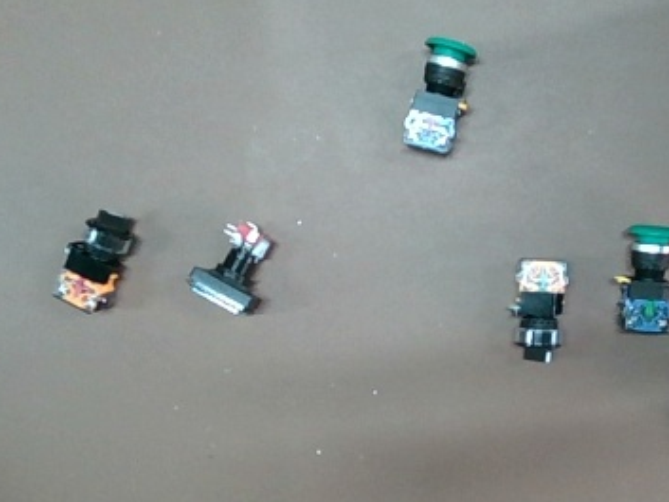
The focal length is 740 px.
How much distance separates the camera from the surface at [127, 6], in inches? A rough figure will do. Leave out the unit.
23

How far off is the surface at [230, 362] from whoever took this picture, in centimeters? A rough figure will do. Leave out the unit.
59

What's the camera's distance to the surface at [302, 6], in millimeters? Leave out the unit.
570

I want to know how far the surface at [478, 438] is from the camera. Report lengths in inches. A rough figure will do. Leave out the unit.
22

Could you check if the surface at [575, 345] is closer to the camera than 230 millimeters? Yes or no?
no

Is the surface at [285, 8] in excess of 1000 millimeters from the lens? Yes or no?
no

